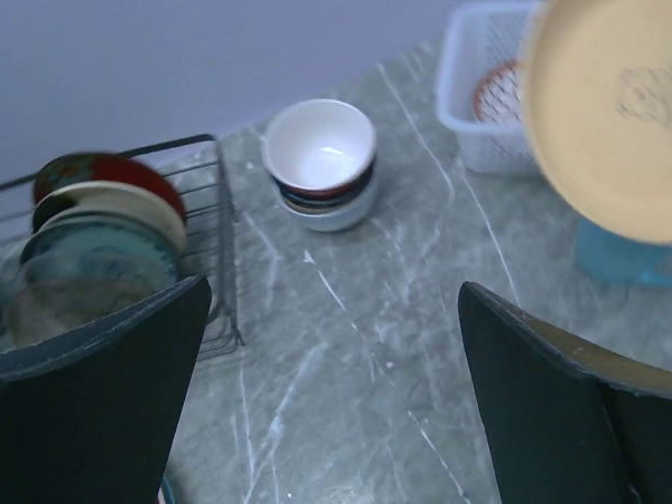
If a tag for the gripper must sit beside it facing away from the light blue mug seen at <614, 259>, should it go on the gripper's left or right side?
Left
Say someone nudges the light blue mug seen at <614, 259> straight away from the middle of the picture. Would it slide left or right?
Right
